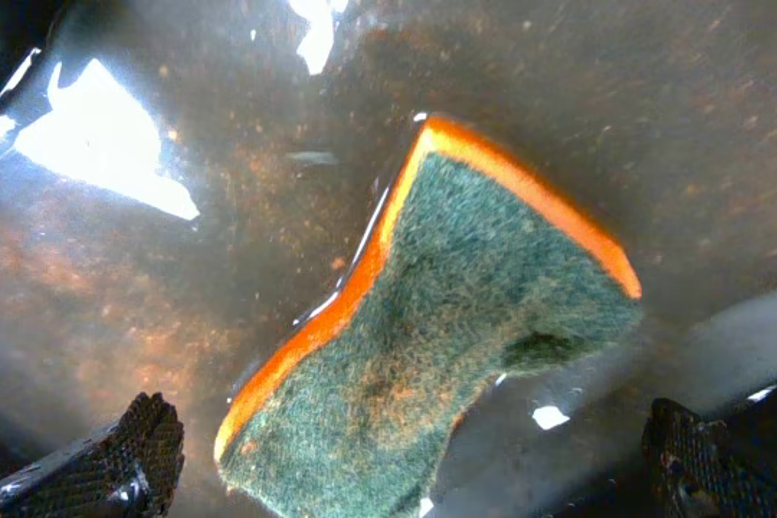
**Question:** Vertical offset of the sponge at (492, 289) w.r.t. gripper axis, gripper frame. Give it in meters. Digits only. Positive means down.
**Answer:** -0.017

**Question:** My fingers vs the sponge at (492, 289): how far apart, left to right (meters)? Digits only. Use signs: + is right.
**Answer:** 0.020

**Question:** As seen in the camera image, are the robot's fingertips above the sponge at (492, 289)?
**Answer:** no

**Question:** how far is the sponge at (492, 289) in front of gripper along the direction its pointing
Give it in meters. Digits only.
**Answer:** 0.027

